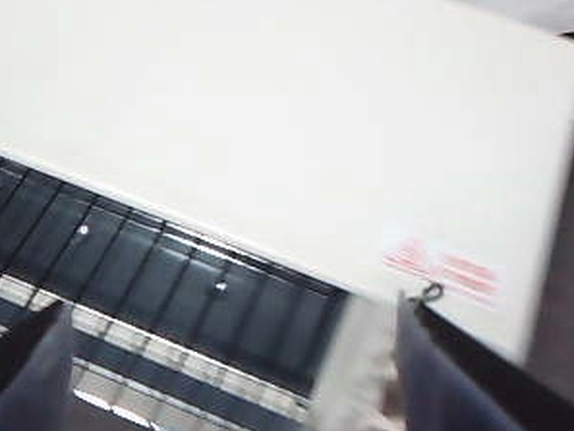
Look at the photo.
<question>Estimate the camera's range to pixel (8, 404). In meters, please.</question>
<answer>0.098 meters</answer>
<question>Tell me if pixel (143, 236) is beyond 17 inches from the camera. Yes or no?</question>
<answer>yes</answer>
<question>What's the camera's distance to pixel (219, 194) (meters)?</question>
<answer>0.391 meters</answer>
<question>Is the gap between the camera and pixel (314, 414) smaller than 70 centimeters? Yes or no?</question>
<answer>yes</answer>
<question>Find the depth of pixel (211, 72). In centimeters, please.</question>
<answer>43.4 centimeters</answer>
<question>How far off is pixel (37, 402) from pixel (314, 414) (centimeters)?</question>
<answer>38.9 centimeters</answer>
